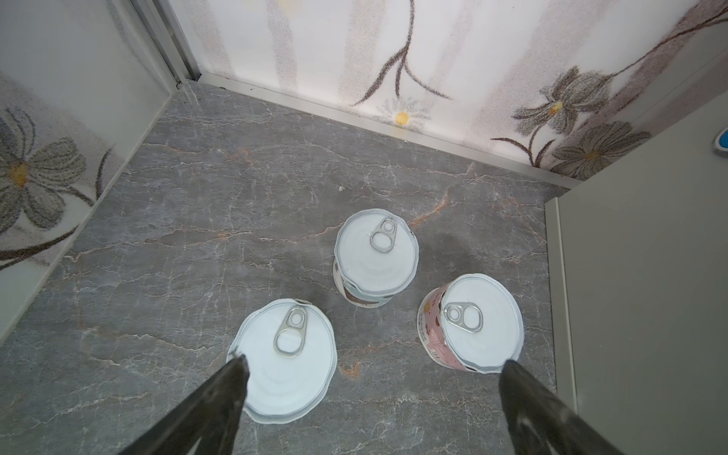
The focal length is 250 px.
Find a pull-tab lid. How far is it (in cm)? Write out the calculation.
Position in the image: (481, 318)
Edges: (448, 345), (514, 299)
Apparent size = √((514 − 448)² + (345 − 299)²) = 80 px
Actual size ≈ 7.1 cm
Distance from the camera = focal length × actual size / apparent size = 250 × 7.1 / 80 = 22.2 cm
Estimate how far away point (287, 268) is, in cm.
26.2
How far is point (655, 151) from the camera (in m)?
0.232
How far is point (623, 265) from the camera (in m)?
0.234
